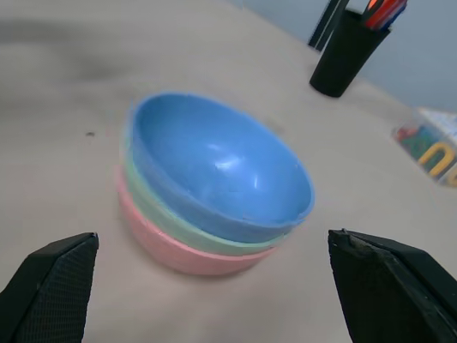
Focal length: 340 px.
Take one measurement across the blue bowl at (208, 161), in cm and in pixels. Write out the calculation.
True size ~ 13.5 cm
Edge pixels: (133, 111), (299, 223)
Apparent size = sqrt((299 - 133)**2 + (223 - 111)**2) = 200 px
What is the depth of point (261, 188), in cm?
29.0
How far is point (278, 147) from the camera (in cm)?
28.6
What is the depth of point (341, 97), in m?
0.607
